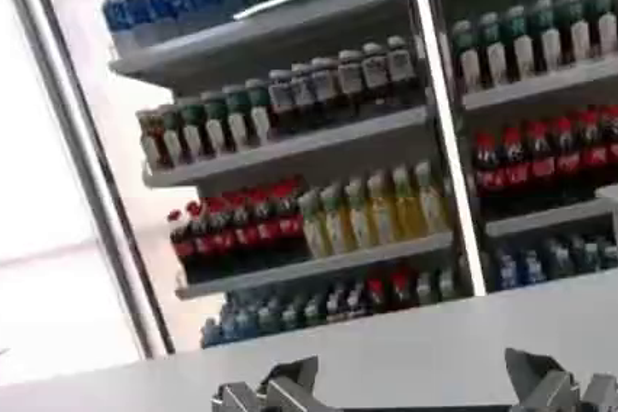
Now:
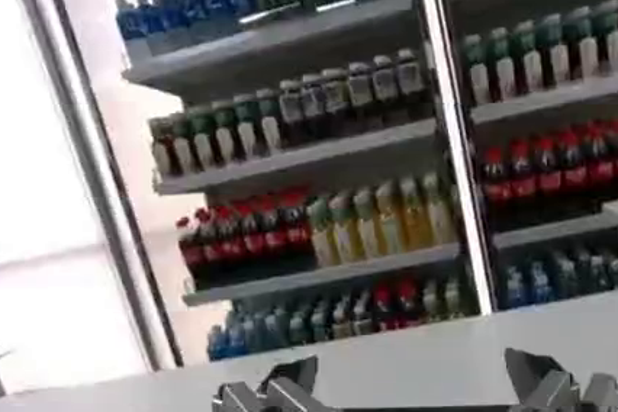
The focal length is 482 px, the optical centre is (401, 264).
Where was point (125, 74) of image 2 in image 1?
[112, 65]
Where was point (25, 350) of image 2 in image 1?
[21, 348]
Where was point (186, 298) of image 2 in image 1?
[179, 291]
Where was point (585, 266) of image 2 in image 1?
[579, 253]
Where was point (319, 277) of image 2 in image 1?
[312, 269]
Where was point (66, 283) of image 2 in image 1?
[60, 280]
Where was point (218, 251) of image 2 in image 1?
[209, 244]
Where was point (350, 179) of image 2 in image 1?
[342, 169]
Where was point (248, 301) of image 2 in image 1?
[241, 293]
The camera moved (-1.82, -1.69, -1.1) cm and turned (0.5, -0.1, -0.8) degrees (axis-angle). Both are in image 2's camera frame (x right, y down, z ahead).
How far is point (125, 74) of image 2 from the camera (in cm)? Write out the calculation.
Same point in image 1: (112, 65)
Lens distortion: small
With the camera's turn undone = (112, 65) rotated by (-0.5, 0.1, 0.8) degrees = (117, 66)
Shift in x = 117 - 125 = -8 px, too small to triangulate
Depth ~ 146.0 cm
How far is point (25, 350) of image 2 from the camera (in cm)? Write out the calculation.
Same point in image 1: (21, 348)
Lens distortion: too large to triangulate
Depth ~ 241.1 cm
